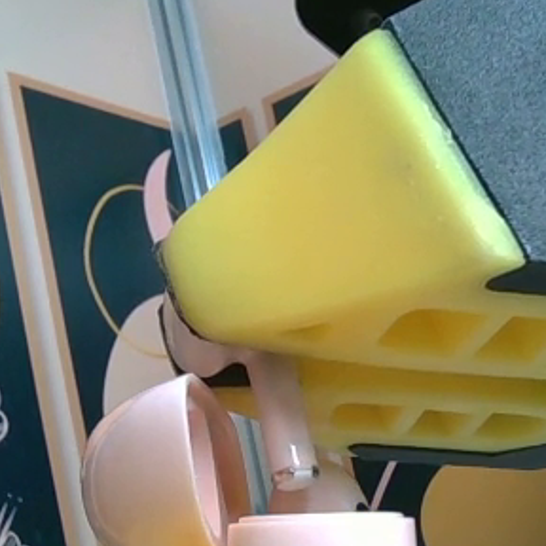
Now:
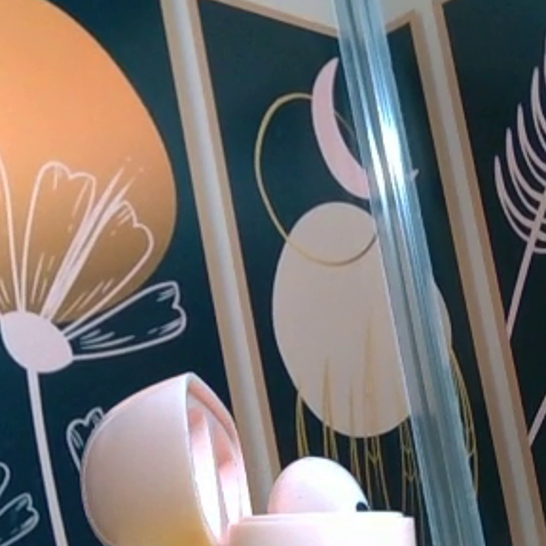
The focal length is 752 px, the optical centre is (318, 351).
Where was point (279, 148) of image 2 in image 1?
[110, 241]
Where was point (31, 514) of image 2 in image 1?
out of view
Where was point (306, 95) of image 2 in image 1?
[138, 187]
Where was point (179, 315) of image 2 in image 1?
[0, 421]
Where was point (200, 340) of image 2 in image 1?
[23, 446]
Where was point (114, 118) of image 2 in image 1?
out of view
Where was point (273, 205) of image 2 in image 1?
[104, 300]
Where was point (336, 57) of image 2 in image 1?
[169, 149]
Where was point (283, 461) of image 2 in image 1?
out of view
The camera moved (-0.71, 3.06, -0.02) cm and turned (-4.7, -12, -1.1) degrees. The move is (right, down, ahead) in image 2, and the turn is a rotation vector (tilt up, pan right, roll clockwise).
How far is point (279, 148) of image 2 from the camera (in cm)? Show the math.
Same point in image 1: (110, 241)
Lens distortion: small
Corrected for the turn = (110, 241) rotated by (4.7, 12, 1.1) degrees = (273, 179)
Disparity in y = 179 - 148 = 31 px
Pixels from centre = 179 - 351 = -172 px
Depth = (focal length × move down - pixels from centre × move ahead) / disparity = (752 × 3.06 - (-172) × (-0.02)) / 31 = (2301.12 - 3.44) / 31 = 2297.68 / 31 = 74.1 cm
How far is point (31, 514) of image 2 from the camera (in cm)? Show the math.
Same point in image 1: out of view, so can't triangulate
Estimated depth ≈ 51.1 cm
